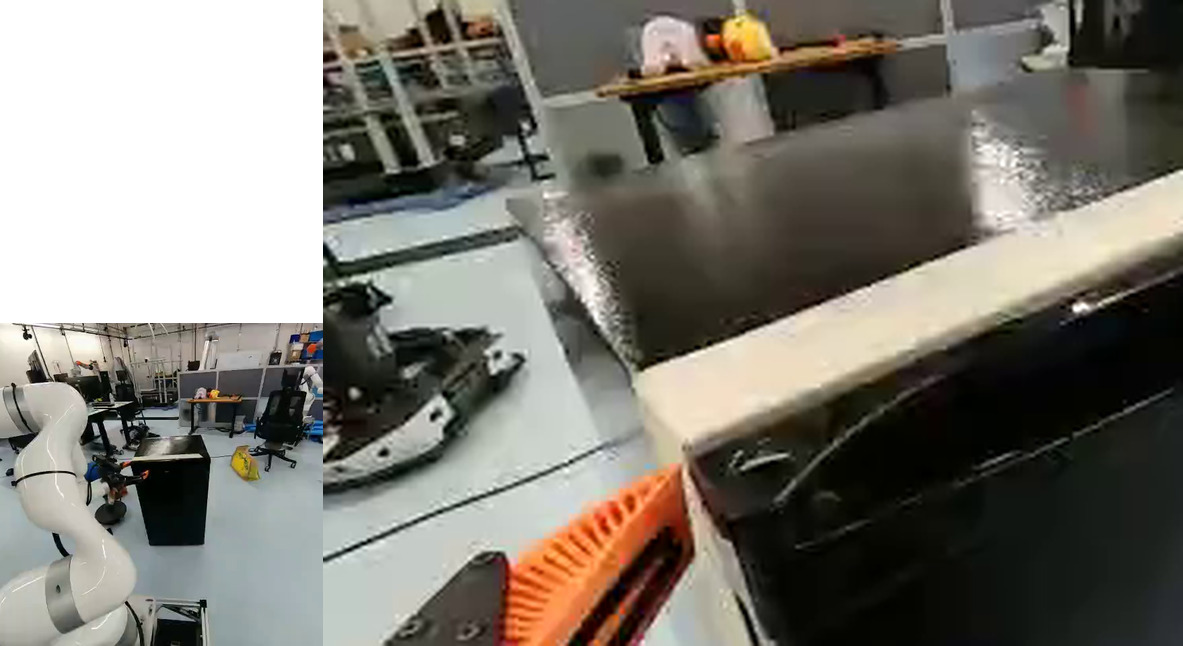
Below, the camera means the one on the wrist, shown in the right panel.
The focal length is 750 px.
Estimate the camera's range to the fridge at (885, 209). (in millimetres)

309 mm

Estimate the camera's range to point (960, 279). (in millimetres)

224 mm

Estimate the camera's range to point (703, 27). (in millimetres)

2978 mm

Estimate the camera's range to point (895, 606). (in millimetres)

169 mm

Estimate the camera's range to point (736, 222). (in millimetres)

335 mm

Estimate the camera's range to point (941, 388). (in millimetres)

179 mm

